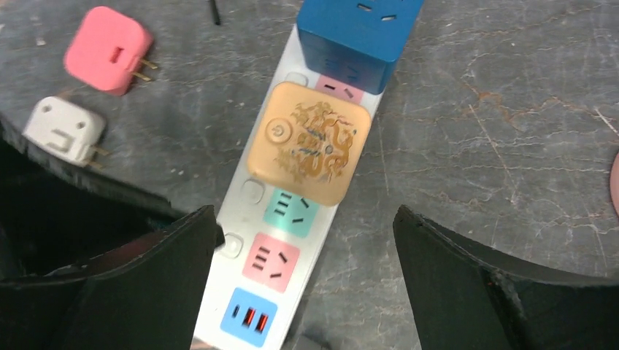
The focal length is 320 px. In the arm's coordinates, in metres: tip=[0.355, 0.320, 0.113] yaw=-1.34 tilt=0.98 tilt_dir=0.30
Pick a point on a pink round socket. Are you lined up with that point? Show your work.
Pink round socket: at (615, 164)
Spot straight below the gripper: (316, 209)
Gap right in the picture ~ 0.215 m
Gap up in the picture ~ 0.031 m
Picture right, in the arm's axes = (cos(yaw), sin(yaw)) = (cos(-1.34), sin(-1.34)) = (0.229, -0.973)
Picture up, in the arm's axes = (-sin(yaw), cos(yaw)) = (0.973, 0.229)
Move = gap right * picture right + gap up * picture up = 0.215 * (0.229, -0.973) + 0.031 * (0.973, 0.229) = (0.079, -0.202) m
Goal = tip + move = (0.355, 0.320) + (0.079, -0.202) = (0.434, 0.118) m
Length of the move = sqrt(0.079**2 + (-0.202)**2) = 0.217 m
Lined up (within 0.02 m)? 0.217 >= 0.02, so no
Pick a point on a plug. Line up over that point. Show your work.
Plug: at (110, 44)
Spot straight below the gripper: (316, 209)
Gap right in the picture ~ -0.172 m
Gap up in the picture ~ 0.137 m
Picture right, in the arm's axes = (cos(yaw), sin(yaw)) = (cos(-1.34), sin(-1.34)) = (0.229, -0.973)
Picture up, in the arm's axes = (-sin(yaw), cos(yaw)) = (0.973, 0.229)
Move = gap right * picture right + gap up * picture up = -0.172 * (0.229, -0.973) + 0.137 * (0.973, 0.229) = (0.094, 0.199) m
Goal = tip + move = (0.355, 0.320) + (0.094, 0.199) = (0.449, 0.519) m
Length of the move = sqrt(0.094**2 + 0.199**2) = 0.220 m
Already lined up (within 0.02 m)? 0.220 >= 0.02, so no
